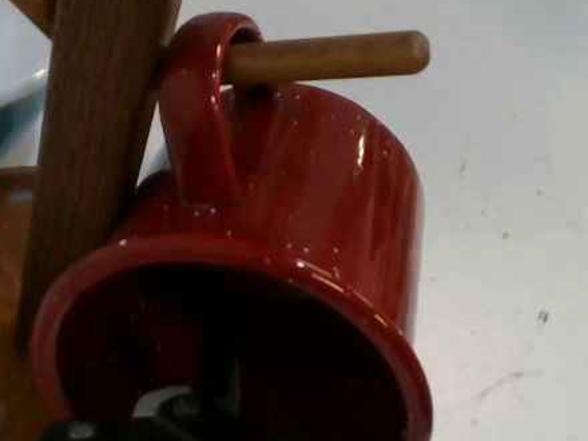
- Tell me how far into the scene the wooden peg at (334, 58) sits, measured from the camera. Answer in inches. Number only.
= 6.9
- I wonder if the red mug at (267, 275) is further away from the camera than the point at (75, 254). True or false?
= false
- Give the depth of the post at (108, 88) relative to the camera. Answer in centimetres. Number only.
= 19.1
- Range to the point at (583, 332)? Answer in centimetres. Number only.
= 38.1
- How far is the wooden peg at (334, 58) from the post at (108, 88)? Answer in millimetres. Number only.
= 56
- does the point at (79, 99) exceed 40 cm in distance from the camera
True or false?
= false
